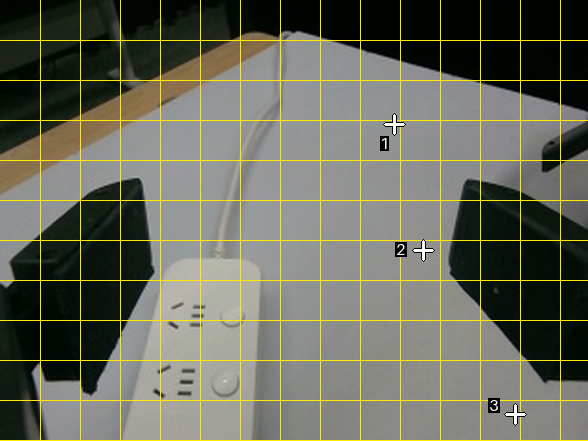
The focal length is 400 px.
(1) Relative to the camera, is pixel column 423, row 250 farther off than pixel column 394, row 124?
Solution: no
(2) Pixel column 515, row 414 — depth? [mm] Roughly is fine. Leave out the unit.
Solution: 244
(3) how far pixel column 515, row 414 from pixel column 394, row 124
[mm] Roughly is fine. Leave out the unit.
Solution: 307
